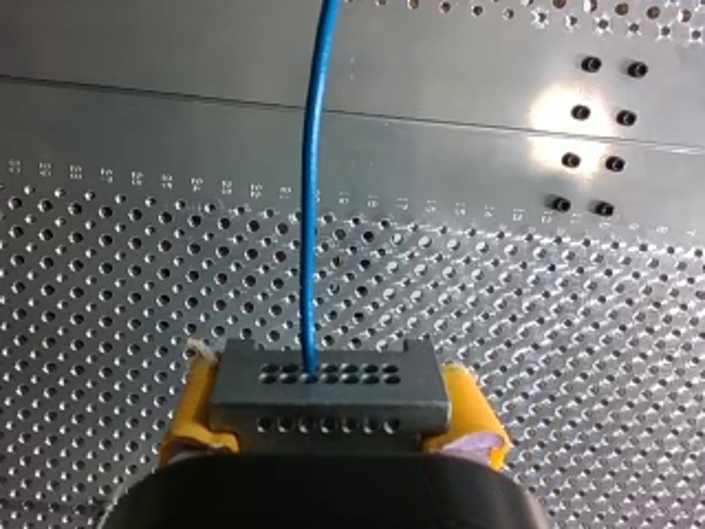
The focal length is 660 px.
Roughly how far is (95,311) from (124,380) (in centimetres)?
5.6

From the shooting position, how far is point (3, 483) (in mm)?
500

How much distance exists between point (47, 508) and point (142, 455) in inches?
3.55

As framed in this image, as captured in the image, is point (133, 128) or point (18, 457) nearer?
point (133, 128)

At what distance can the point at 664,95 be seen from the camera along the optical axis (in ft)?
1.463

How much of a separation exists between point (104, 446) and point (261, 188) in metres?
0.234

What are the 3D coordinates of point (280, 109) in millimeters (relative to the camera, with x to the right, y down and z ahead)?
(-47, -101, 434)

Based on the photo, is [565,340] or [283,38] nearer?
[283,38]

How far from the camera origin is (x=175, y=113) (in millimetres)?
430

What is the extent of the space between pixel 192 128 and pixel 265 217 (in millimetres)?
75

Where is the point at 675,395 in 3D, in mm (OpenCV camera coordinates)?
(242, 99, 510)

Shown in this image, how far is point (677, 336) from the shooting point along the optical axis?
0.497 m

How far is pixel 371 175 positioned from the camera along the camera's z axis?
44.9 cm

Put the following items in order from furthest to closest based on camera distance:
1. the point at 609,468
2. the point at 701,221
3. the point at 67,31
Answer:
the point at 609,468 > the point at 701,221 > the point at 67,31

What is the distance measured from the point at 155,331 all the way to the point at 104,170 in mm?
118

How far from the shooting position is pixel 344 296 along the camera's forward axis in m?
0.472

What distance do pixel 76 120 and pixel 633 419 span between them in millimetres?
455

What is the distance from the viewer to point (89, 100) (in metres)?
0.424

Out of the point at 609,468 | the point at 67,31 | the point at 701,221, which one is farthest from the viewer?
the point at 609,468

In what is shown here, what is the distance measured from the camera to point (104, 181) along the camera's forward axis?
43.9 cm

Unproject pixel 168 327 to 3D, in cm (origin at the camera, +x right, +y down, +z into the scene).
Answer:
(-13.3, 4.5, 47.2)

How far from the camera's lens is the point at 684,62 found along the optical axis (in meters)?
0.441
